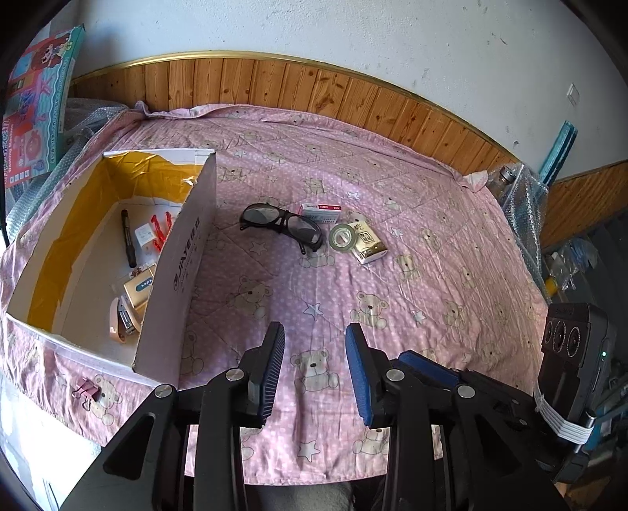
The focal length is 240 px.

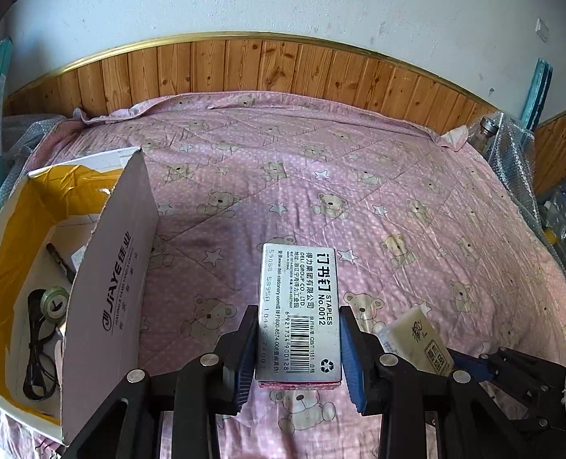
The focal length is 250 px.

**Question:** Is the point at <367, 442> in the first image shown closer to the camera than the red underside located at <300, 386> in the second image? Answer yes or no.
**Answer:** No.

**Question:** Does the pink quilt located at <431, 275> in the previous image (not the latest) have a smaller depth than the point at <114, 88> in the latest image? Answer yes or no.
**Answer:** Yes.

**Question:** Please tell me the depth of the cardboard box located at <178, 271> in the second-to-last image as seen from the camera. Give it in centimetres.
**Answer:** 23.4

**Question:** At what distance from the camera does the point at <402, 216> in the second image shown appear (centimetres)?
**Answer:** 40.6

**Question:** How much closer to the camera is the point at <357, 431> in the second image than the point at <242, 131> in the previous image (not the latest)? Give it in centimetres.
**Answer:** 38.4

